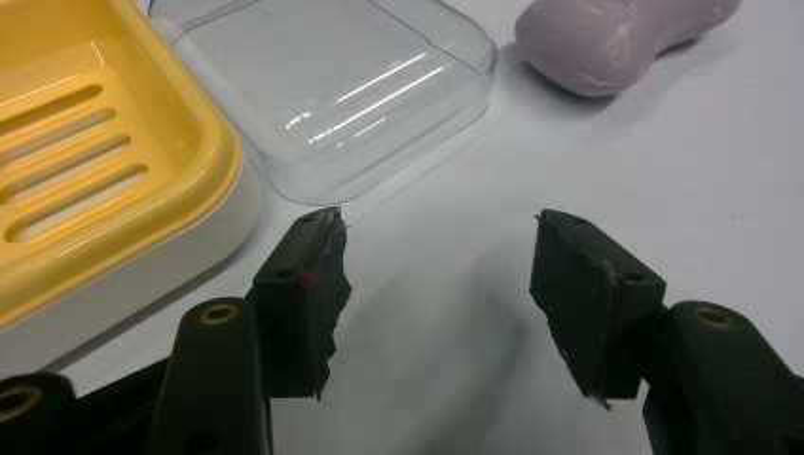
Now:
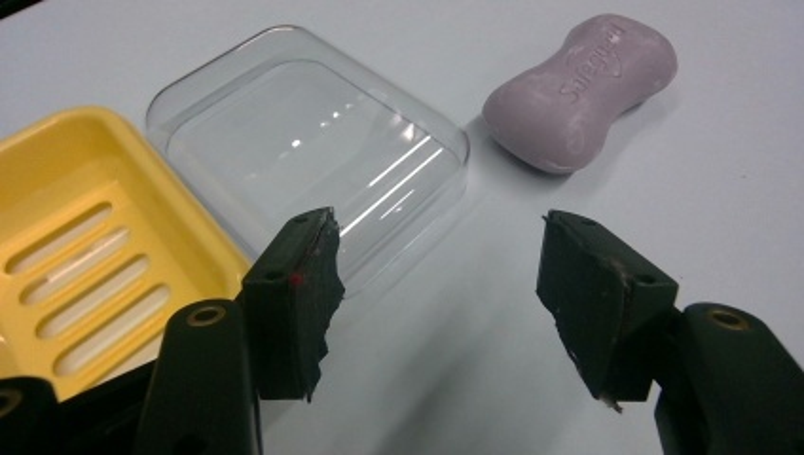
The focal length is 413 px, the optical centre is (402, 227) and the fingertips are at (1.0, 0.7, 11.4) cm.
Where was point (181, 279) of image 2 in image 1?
[161, 161]
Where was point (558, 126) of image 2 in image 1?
[601, 32]
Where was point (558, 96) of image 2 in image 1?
[603, 3]
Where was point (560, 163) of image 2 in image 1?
[599, 78]
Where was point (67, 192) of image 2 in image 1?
[56, 70]
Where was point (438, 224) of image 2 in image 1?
[454, 138]
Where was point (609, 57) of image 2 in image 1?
out of view
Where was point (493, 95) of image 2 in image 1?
[532, 6]
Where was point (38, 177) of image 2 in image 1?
[25, 46]
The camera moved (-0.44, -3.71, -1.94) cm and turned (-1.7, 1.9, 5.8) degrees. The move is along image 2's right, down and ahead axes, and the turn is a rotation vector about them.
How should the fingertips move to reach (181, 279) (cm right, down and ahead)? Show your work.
Match in image 1: (161, 161)
Lens distortion: small
Without the rotation = (161, 161) rotated by (1.7, -1.9, -5.8) degrees = (135, 173)
Parallax in y = 173 - 279 = -106 px
Pixels from centre = 173 - 227 = -54 px
Depth = (focal length · move down - pixels from centre · move ahead) / parallax = (413 · (-3.71) - (-54) · (-1.94)) / (-106) = (-1532.23 - 104.76) / (-106) = -1636.99 / (-106) = 15.4 cm
Right of the camera = (x - centre x) · depth / focal length = (181 - 402) · 15.4 / 413 = -8.2 cm
Down from the camera = (y - centre y) · depth / focal length = (279 - 227) · 15.4 / 413 = 1.9 cm
From the fingertips = (right, down, depth) - fingertips = (-8.2, 1.9, 15.4) - (1.0, 0.7, 11.4) = (-9.2, 1.2, 4.0) cm
Between the fingers? no
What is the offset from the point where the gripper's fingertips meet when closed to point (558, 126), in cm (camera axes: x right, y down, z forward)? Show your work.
Match in image 1: (601, 32)
Lens distortion: small
Without the rotation = (601, 32) rotated by (1.7, -1.9, -5.8) degrees = (566, 1)
Parallax in y = 1 - 126 = -125 px
Pixels from centre = 1 - 227 = -226 px
Depth = (focal length · move down - pixels from centre · move ahead) / parallax = (413 · (-3.71) - (-226) · (-1.94)) / (-125) = (-1532.23 - 438.44) / (-125) = -1970.67 / (-125) = 15.8 cm
Right of the camera = (x - centre x) · depth / focal length = (558 - 402) · 15.8 / 413 = 6.0 cm
Down from the camera = (y - centre y) · depth / focal length = (126 - 227) · 15.8 / 413 = -3.9 cm
From the fingertips = (right, down, depth) - fingertips = (6.0, -3.9, 15.8) - (1.0, 0.7, 11.4) = (5.0, -4.6, 4.4) cm
Between the fingers? no
